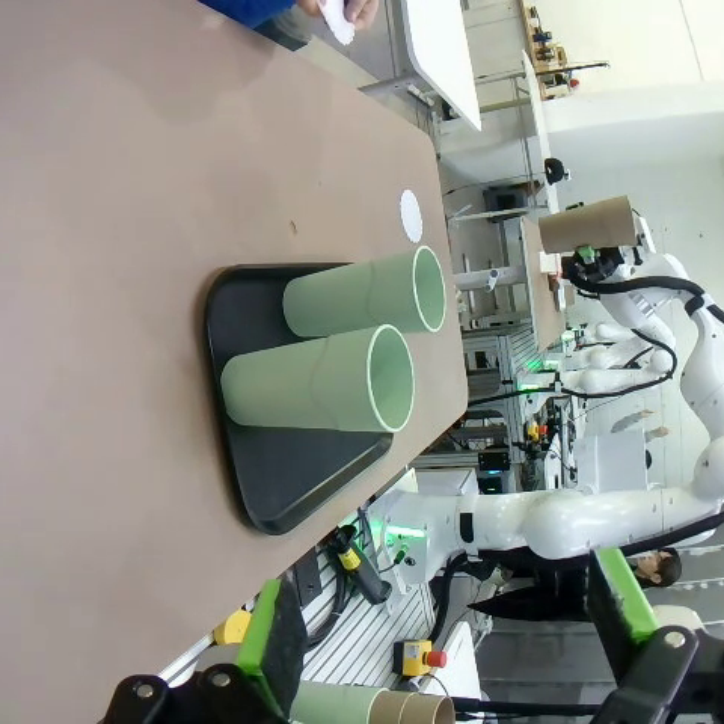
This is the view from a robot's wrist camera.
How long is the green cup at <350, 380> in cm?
16.9
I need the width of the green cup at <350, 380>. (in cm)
7.2
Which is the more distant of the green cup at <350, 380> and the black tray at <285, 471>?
black tray
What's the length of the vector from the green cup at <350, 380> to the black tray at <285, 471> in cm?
20.2
